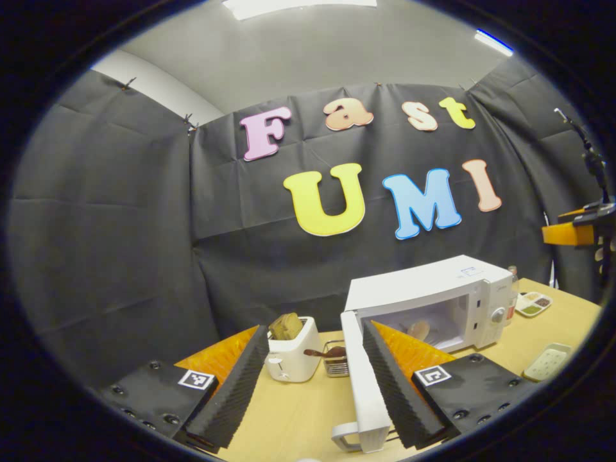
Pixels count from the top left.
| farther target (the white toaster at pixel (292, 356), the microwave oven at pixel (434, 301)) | The white toaster |
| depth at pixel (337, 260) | 85.5 centimetres |
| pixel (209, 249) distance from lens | 87.8 centimetres |
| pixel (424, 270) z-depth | 59.4 centimetres |
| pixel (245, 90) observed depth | 207.0 centimetres |
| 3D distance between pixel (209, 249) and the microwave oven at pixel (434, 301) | 90.5 centimetres |
